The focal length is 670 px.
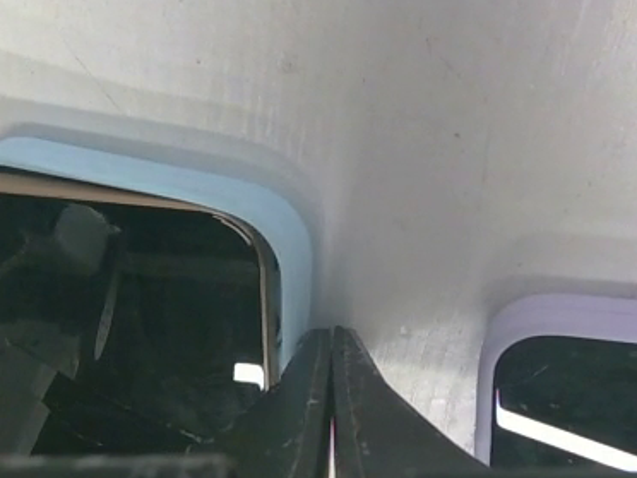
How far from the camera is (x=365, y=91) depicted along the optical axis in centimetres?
12.6

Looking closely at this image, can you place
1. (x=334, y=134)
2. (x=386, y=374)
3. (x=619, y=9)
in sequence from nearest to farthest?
(x=619, y=9) < (x=334, y=134) < (x=386, y=374)

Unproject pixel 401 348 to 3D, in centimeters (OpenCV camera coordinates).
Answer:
(1.9, 2.5, 14.8)

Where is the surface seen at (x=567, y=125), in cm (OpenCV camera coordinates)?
(4.4, -2.0, 11.8)

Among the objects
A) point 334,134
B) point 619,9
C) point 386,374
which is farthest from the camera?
point 386,374

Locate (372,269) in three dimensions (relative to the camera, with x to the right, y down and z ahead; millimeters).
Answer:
(12, 7, 142)

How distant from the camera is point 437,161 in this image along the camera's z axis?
0.127 m

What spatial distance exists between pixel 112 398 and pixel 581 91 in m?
0.122

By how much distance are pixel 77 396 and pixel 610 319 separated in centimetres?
12.1

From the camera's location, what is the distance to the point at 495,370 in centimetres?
13.1

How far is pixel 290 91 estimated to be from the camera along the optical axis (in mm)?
130

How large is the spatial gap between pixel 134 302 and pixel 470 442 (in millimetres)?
84

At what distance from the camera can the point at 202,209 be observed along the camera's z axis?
5.12 inches

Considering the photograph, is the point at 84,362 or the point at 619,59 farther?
the point at 84,362

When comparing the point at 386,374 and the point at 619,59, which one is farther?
the point at 386,374

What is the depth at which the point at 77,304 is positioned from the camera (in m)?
0.148

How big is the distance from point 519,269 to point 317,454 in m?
0.068

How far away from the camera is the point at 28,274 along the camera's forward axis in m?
0.148

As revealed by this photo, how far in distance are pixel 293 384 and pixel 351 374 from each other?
0.035 ft

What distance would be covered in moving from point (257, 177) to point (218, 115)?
0.015 meters

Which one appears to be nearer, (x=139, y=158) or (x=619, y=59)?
(x=619, y=59)

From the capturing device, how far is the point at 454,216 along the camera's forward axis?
131 mm

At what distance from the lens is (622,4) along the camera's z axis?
107 mm
